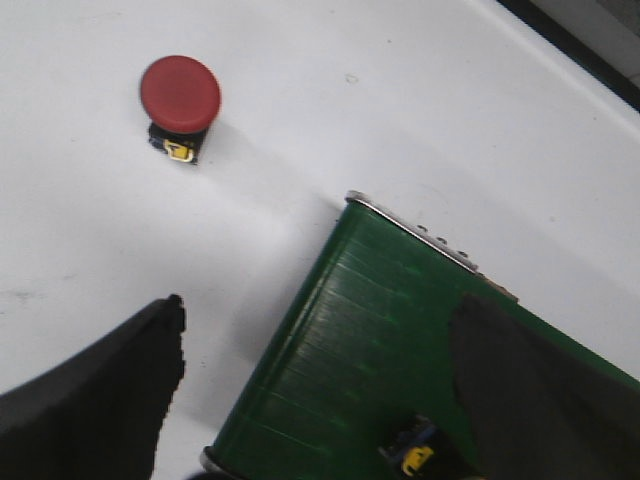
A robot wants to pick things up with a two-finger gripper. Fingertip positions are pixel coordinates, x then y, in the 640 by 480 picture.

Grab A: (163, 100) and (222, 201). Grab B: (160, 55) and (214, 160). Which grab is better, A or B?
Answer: B

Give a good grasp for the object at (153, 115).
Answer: [[124, 114], [238, 107]]

